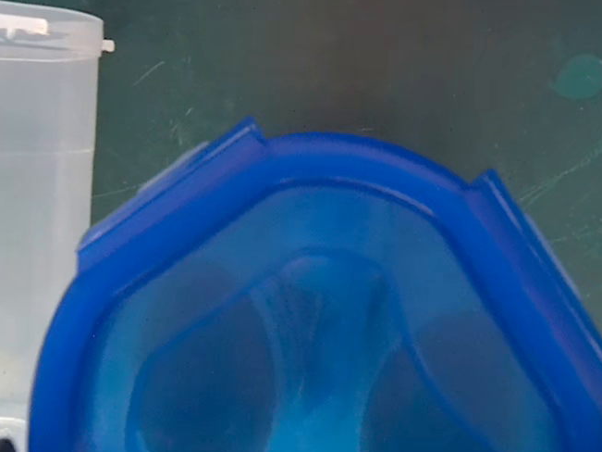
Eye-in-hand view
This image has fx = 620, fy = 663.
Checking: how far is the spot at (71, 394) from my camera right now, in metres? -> Approx. 0.098 metres
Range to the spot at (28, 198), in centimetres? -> Approx. 18.8 centimetres
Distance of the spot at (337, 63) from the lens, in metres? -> Approx. 0.234 metres
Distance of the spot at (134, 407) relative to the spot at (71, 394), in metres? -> Approx. 0.010 metres
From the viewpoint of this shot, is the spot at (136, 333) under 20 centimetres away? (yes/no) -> Yes
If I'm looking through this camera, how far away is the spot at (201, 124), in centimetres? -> Approx. 23.9 centimetres
